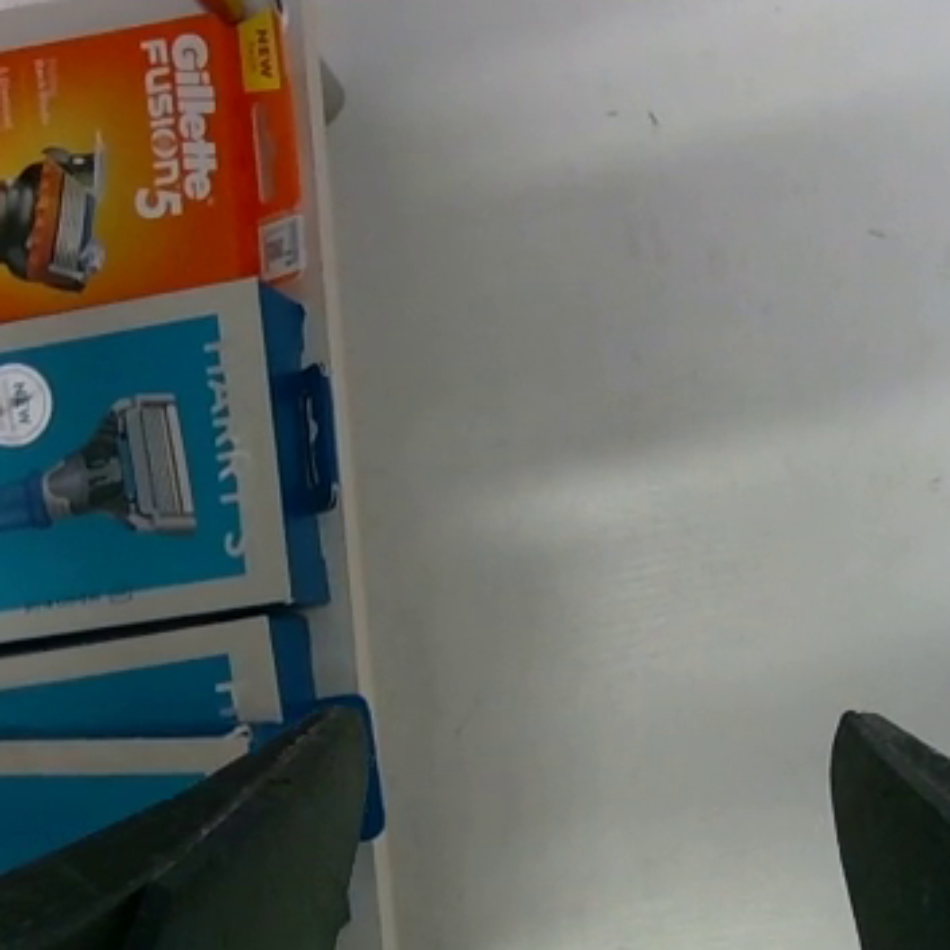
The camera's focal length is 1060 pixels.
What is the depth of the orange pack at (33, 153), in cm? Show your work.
True size: about 9.6 cm
Edge pixels: (17, 53), (59, 311)
Size in pixels = sqrt((59 - 17)^2 + (311 - 53)^2) = 261 px
Distance = focal length * true size / size in pixels = 1060 * 9.6 / 261 = 39.0 cm
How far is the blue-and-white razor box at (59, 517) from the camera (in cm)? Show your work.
True size: about 10.9 cm
Edge pixels: (32, 321), (75, 630)
Size in pixels = sqrt((75 - 32)^2 + (630 - 321)^2) = 312 px
Distance = focal length * true size / size in pixels = 1060 * 10.9 / 312 = 37.0 cm
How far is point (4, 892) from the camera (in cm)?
8.3
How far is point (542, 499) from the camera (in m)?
0.443
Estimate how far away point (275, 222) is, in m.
0.369
